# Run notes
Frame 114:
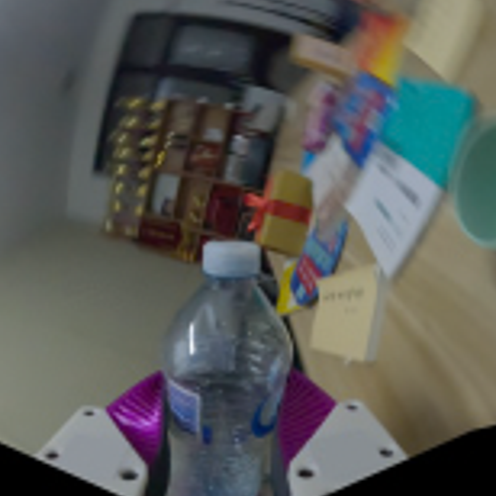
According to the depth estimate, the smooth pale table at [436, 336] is 234 millimetres from the camera.
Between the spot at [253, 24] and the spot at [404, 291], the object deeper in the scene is the spot at [253, 24].
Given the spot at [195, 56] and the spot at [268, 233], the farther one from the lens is the spot at [195, 56].
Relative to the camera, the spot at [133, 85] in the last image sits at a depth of 2837 millimetres.
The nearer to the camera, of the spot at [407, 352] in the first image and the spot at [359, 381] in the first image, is the spot at [407, 352] in the first image.
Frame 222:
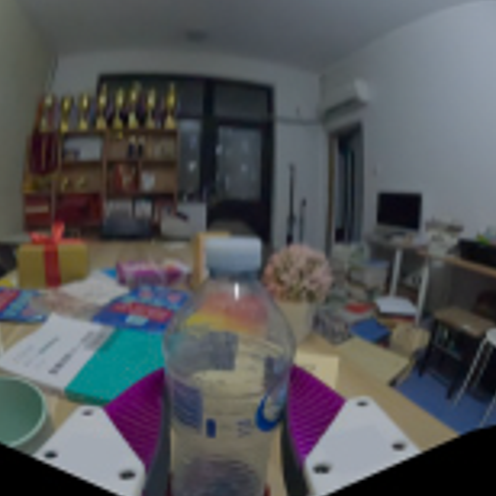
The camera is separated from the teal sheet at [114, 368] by 318 millimetres.
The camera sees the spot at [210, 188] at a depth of 3424 millimetres.
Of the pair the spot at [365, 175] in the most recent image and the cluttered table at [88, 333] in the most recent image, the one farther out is the spot at [365, 175] in the most recent image.
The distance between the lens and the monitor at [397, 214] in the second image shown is 2386 millimetres.
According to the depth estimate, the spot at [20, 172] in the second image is 2231 millimetres from the camera.
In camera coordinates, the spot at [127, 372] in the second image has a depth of 316 millimetres.
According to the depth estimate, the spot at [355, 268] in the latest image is 2081 millimetres from the camera.
